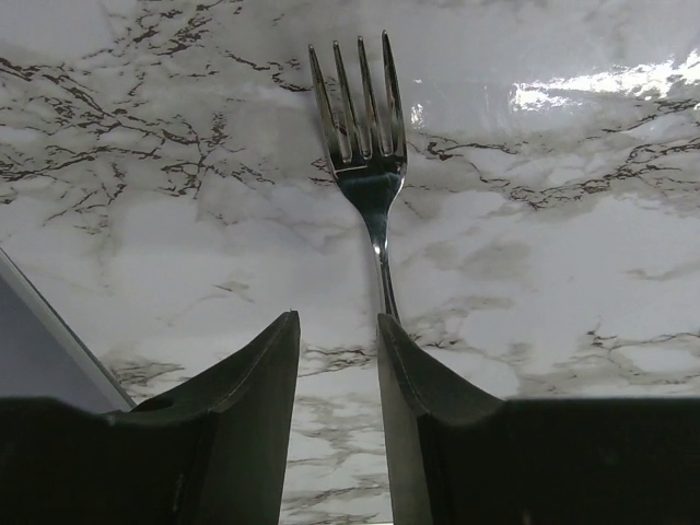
Does the silver fork near column 366, row 164 appear deeper in the image than pixel column 219, row 436? -> Yes.
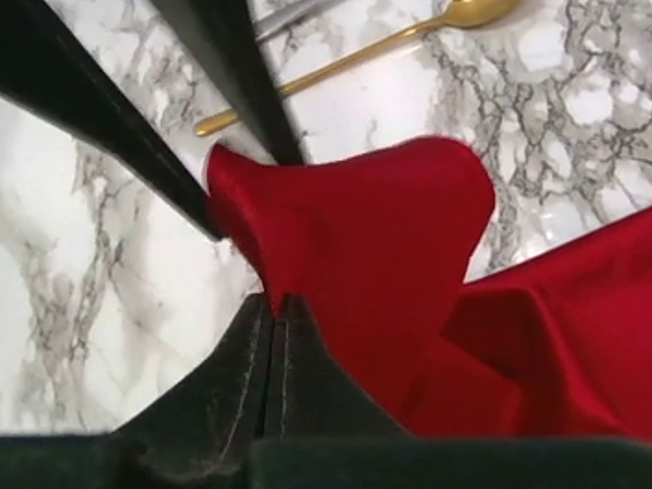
Does pixel column 24, row 144 appear deeper in the image than pixel column 560, row 23? -> Yes.
